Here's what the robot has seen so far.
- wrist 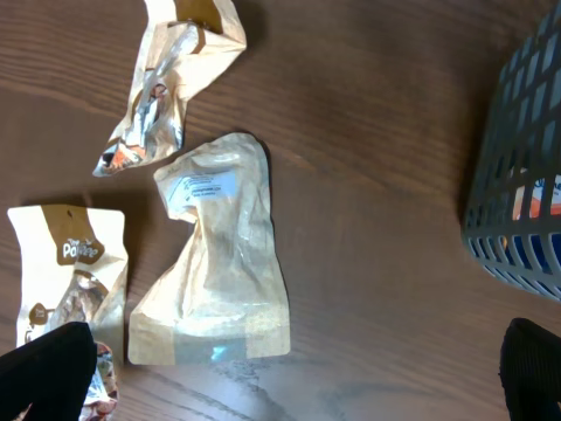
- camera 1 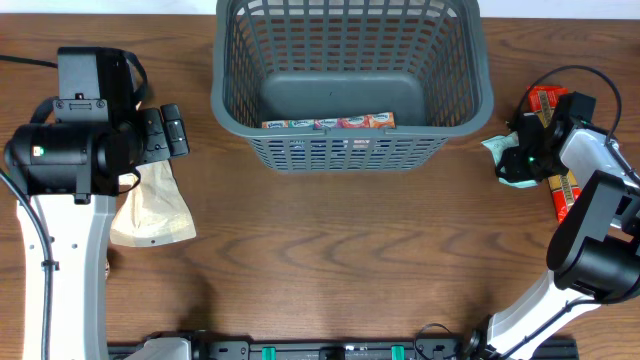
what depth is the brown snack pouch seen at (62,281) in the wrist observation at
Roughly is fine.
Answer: 390 millimeters.
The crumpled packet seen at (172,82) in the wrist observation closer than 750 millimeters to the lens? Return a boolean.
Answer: True
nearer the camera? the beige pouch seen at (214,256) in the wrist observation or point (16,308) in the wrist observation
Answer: The beige pouch seen at (214,256) in the wrist observation.
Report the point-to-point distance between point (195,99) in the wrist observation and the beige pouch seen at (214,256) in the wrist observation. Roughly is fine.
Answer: 179 millimeters.
